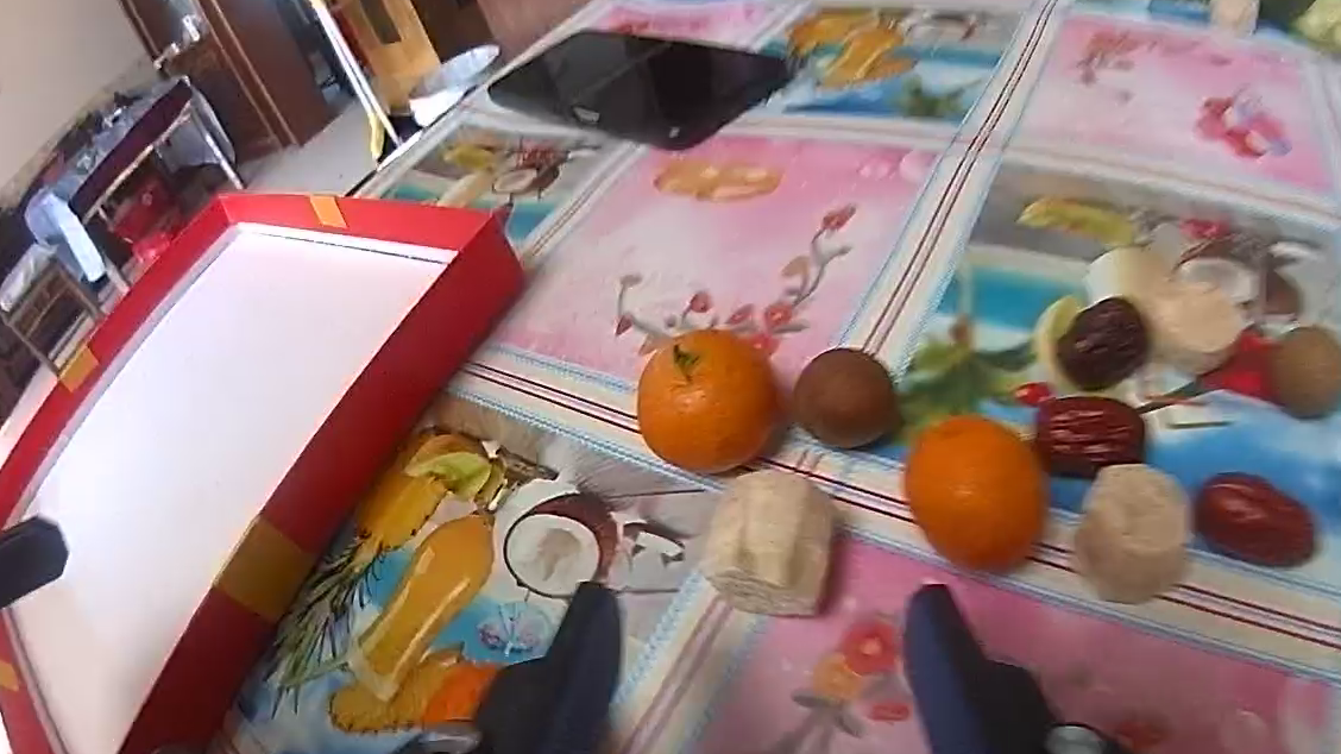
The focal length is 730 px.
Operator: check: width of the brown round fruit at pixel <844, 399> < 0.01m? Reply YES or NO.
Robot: NO
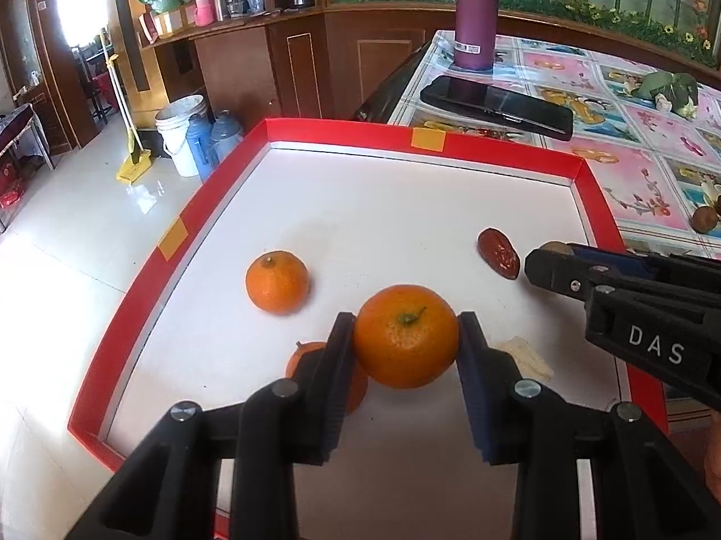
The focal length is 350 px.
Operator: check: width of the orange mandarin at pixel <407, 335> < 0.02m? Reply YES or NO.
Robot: NO
